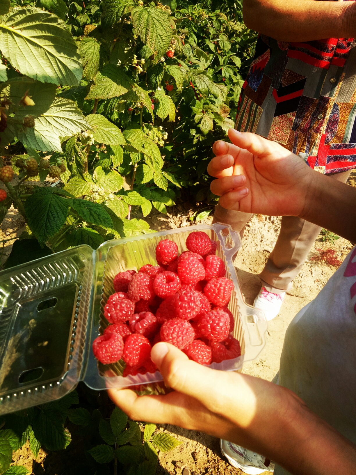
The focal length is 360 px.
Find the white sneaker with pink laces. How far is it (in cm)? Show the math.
Location: (269, 302)
Edges: (259, 290), (278, 312)
Size in the image = sqrt((278 - 259)^2 + (312 - 290)^2) = 29 px
Real size: about 7.8 cm
Depth = focal length * real size / size in the image = 360 * 7.8 / 29 = 96.8 cm
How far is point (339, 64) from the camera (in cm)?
62.4
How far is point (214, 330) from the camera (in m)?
0.44
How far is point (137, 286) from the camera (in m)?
0.47
